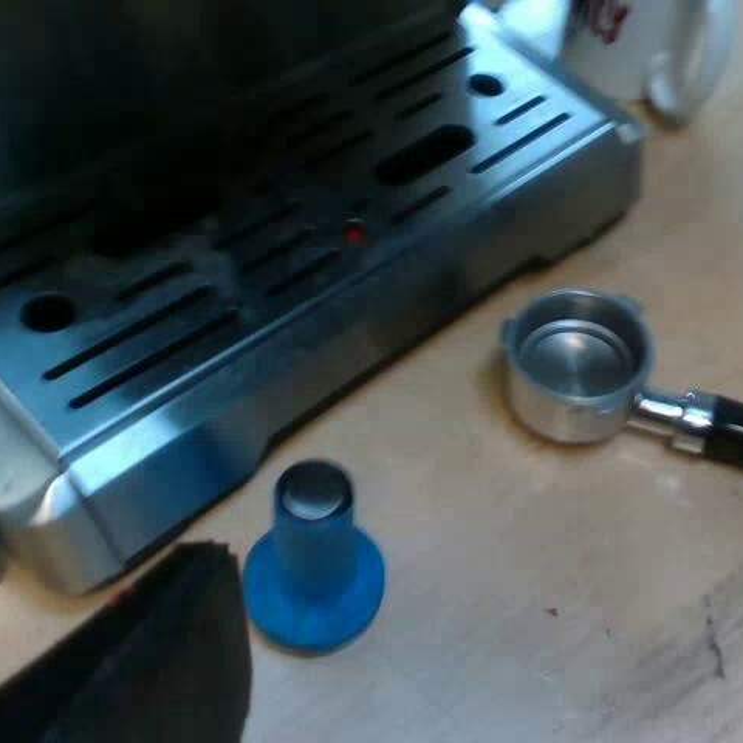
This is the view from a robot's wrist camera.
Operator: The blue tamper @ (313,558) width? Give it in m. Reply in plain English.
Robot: roughly 0.047 m
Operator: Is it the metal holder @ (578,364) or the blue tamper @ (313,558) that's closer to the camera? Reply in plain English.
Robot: The blue tamper is in front.
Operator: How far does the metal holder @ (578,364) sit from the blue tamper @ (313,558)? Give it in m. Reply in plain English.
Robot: 0.152 m
